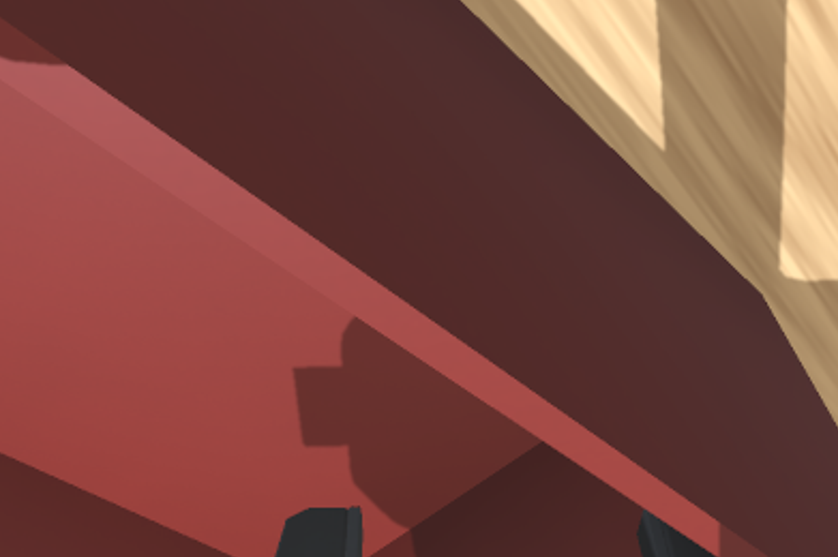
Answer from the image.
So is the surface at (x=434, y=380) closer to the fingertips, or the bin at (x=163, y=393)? The surface at (x=434, y=380)
